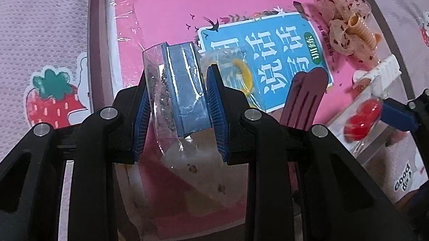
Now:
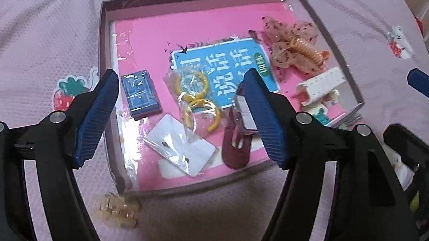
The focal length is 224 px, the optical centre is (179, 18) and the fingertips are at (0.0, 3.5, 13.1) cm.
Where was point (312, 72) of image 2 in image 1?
[370, 60]
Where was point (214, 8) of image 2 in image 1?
out of view
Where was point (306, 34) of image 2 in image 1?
[359, 12]
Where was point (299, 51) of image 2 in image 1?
[357, 33]
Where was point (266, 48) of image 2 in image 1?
[315, 27]
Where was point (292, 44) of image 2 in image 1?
[350, 24]
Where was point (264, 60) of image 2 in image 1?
[315, 42]
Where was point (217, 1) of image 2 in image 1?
out of view
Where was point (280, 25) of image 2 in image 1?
out of view
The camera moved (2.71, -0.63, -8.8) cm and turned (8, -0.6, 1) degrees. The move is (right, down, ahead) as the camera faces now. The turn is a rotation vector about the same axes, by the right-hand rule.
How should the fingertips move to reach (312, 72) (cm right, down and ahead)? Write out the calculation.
In image 1: (370, 60)
Lens distortion: too large to triangulate
Depth ≈ 24.3 cm
Right of the camera ≈ 17.0 cm
Down from the camera ≈ 6.9 cm
Offset = (right, down, depth) - fingertips = (17.0, 6.9, 24.3) - (0.0, 3.5, 13.1) = (17.0, 3.4, 11.2) cm
Would closing now pinch that exact spot? no
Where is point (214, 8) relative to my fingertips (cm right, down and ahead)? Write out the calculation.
In image 1: out of view, so can't triangulate
Depth ≈ 32.7 cm
Right of the camera = (x - centre x) * depth / focal length = (214 - 179) * 32.7 / 224 = 5.1 cm
Down from the camera = (y - centre y) * depth / focal length = (8 - 18) * 32.7 / 224 = -1.5 cm
Offset = (right, down, depth) - fingertips = (5.1, -1.5, 32.7) - (0.0, 3.5, 13.1) = (5.1, -5.0, 19.6) cm
Would closing now pinch that exact spot? no
